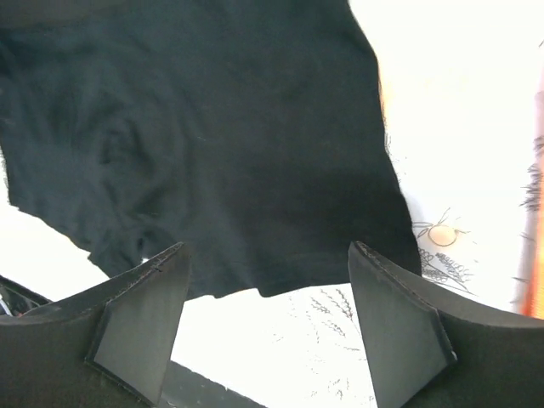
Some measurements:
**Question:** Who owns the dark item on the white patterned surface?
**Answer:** The photo can't show who owns it.

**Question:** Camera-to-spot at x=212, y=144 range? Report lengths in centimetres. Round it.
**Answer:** Roughly 20 cm.

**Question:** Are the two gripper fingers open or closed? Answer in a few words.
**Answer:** Open, with a gap between

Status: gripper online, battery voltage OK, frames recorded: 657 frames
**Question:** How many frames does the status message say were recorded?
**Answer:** The status message says 657 frames were recorded.

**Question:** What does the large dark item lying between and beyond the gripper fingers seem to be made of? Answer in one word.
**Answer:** Fabric

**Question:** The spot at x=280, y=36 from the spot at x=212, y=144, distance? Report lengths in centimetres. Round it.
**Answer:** approx 7 cm

